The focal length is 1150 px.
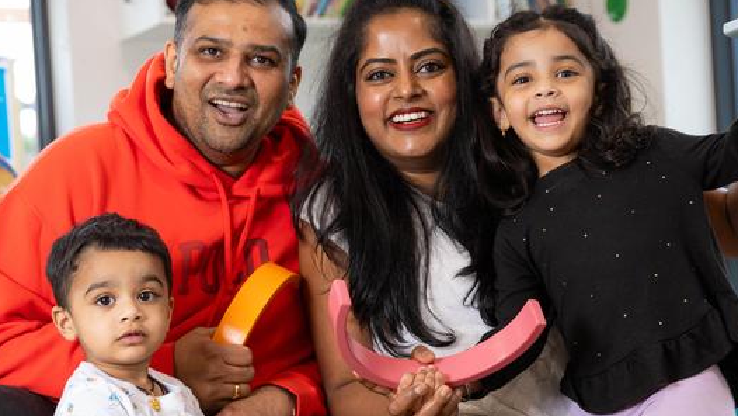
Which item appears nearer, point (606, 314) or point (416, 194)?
point (606, 314)

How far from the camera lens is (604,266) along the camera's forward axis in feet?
5.85

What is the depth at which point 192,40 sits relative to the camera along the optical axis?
2.02 m

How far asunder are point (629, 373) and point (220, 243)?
725mm

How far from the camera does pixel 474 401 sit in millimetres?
1949

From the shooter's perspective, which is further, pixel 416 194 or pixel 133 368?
pixel 416 194

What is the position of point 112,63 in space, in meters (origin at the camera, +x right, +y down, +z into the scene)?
(-0.71, -0.40, 3.20)

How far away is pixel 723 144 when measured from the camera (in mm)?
1727

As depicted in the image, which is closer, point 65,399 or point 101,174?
point 65,399

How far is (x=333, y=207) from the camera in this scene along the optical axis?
2057mm

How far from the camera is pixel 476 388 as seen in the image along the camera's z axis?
5.92 feet

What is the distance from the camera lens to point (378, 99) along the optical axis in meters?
2.03

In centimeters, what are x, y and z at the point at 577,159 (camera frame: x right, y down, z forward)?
(34, -8, 187)

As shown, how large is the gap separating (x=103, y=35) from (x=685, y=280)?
1.97m

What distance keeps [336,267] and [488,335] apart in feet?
1.19

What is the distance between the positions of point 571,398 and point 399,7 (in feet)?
2.50

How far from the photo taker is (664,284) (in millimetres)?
1753

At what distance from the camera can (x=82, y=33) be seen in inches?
125

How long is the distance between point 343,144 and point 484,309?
0.41 meters

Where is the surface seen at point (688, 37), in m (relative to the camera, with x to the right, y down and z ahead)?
(0.99, -0.53, 3.55)

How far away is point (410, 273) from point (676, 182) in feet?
1.61
